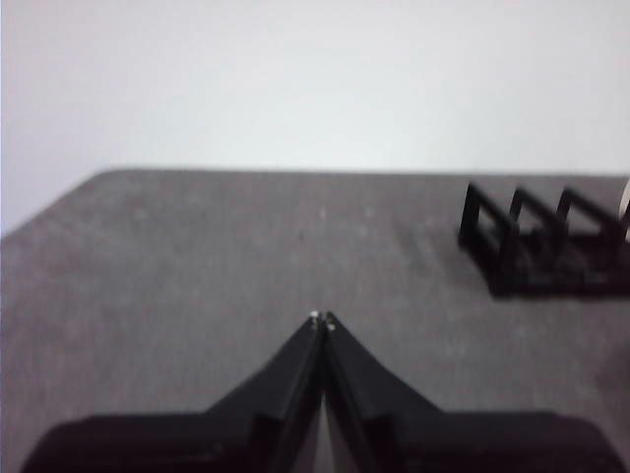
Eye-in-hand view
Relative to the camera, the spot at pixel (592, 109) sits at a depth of 77.2 centimetres.
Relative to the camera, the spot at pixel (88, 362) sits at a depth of 33.3 centimetres.
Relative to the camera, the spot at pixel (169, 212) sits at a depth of 58.5 centimetres.
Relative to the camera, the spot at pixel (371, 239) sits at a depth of 52.9 centimetres.
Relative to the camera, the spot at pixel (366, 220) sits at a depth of 58.1 centimetres.
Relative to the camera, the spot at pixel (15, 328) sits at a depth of 36.5 centimetres.
